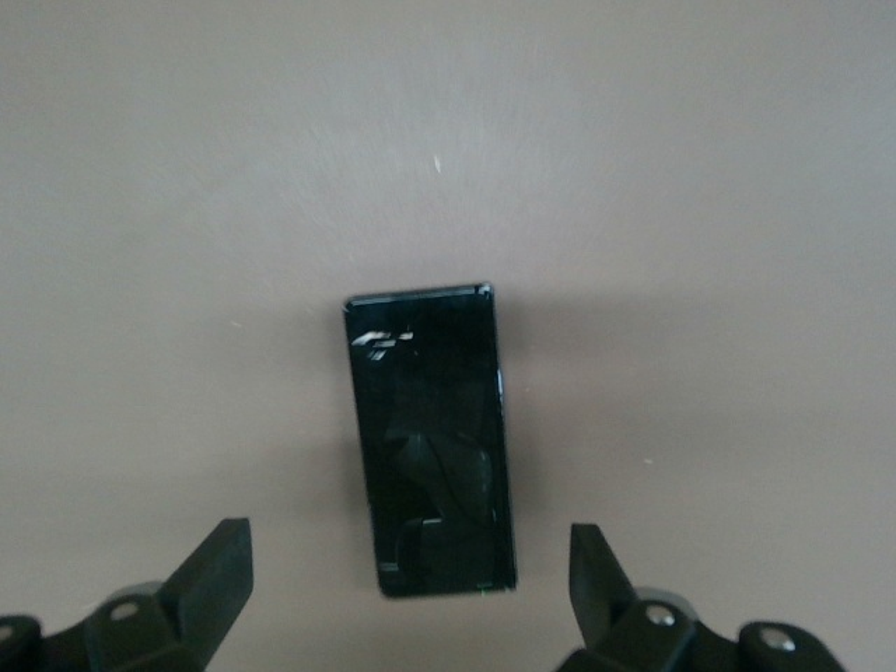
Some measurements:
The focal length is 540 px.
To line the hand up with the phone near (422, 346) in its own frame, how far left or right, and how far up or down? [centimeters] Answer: Left by 0.2 cm, up by 4.5 cm.
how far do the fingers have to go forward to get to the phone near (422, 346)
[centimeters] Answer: 9.5 cm.
